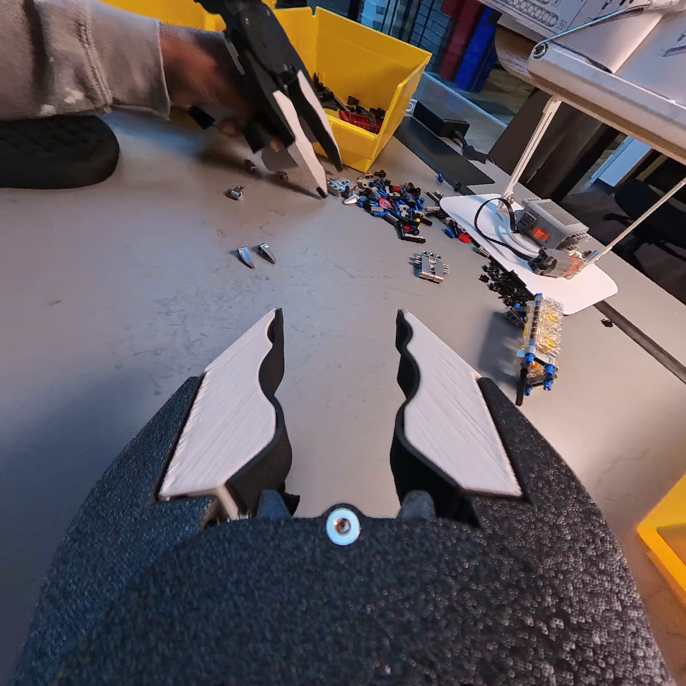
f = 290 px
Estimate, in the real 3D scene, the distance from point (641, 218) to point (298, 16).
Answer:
21.5 inches
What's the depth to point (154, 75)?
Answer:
10.3 inches
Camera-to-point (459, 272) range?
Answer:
12.7 inches
